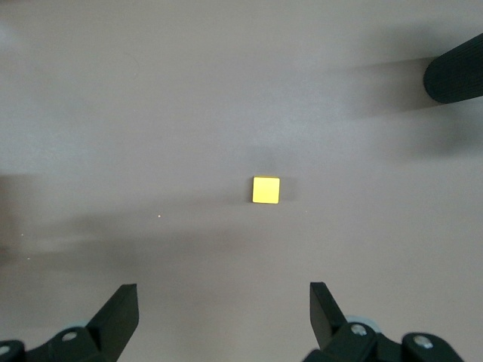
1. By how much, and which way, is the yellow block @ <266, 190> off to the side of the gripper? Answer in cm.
6.0 right
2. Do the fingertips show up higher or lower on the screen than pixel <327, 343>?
higher
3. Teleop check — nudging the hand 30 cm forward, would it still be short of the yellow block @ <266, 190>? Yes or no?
yes
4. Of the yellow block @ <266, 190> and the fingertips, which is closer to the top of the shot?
the yellow block @ <266, 190>
